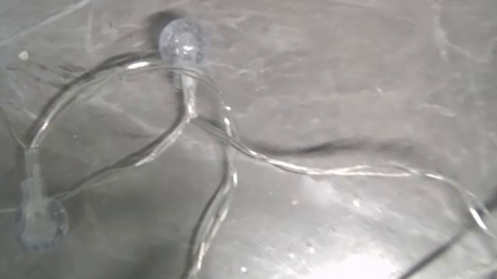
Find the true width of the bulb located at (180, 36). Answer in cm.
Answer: 1.7 centimeters
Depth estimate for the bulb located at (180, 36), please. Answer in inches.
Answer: 5.3 inches
